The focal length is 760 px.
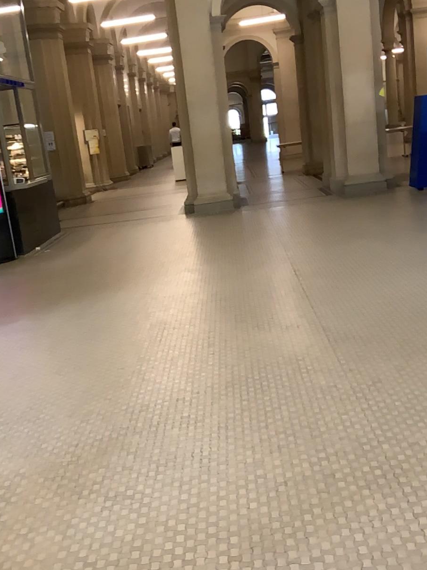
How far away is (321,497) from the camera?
291 centimetres

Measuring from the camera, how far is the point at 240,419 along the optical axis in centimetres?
378

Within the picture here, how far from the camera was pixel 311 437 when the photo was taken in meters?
3.47

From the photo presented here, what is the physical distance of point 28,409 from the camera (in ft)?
13.9

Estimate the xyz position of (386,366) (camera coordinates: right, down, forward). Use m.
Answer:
(0.97, 0.46, 4.30)

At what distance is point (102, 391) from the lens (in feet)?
14.5

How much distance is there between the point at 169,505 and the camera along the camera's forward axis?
2988 mm

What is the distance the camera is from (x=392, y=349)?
4.58m

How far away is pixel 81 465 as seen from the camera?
3433 mm

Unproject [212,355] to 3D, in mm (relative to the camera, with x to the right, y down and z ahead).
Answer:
(-8, 455, 4817)

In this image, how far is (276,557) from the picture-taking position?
254cm
